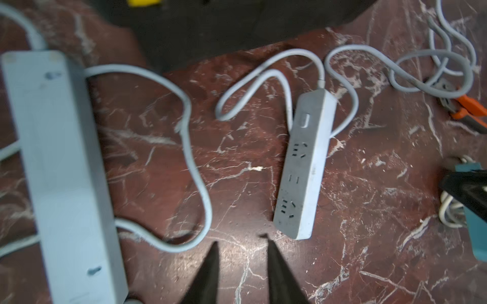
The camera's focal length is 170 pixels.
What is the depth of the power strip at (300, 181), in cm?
19.7
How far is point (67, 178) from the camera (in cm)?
14.6
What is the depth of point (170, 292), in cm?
19.5
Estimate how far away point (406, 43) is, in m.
0.339
